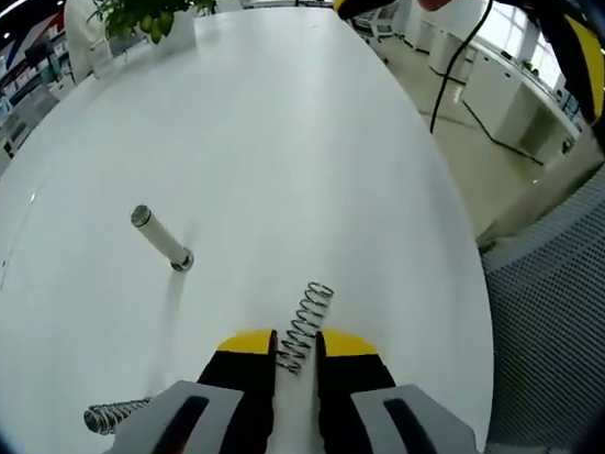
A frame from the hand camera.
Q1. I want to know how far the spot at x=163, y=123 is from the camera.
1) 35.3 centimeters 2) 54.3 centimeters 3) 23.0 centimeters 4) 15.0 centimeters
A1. 3

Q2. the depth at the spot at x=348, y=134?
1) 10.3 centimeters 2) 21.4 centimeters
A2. 2

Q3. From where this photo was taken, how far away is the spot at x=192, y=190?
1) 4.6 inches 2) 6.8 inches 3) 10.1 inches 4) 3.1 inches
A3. 2

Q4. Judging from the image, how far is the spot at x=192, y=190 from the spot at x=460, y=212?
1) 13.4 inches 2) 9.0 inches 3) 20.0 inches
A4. 2

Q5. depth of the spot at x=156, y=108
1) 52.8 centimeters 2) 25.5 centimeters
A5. 2

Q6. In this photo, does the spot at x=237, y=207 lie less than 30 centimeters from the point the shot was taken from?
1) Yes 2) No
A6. 1

